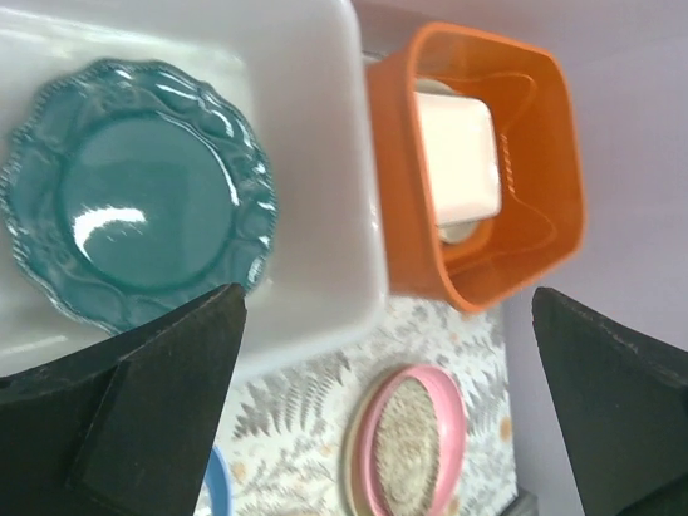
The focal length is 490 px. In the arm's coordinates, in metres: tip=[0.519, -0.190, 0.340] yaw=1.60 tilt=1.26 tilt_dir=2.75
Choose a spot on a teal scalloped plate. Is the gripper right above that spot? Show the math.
Teal scalloped plate: pixel (138, 198)
Going straight down, the gripper lands at: (72, 307)
Gap right in the image ≈ 0.038 m
Gap up in the image ≈ 0.081 m
Image right, in the arm's axes = (cos(yaw), sin(yaw)) = (cos(1.60), sin(1.60)) = (-0.029, 1.000)
Image up, in the arm's axes = (-sin(yaw), cos(yaw)) = (-1.000, -0.029)
Move = gap right × image right + gap up × image up = 0.038 × (-0.029, 1.000) + 0.081 × (-1.000, -0.029) = (-0.082, 0.036) m
Goal = tip + move = (0.519, -0.190) + (-0.082, 0.036) = (0.437, -0.154) m
Distance to move = √((-0.082)² + 0.036²) = 0.090 m
Lined up (within 0.02 m)? 0.090 ≥ 0.02, so no
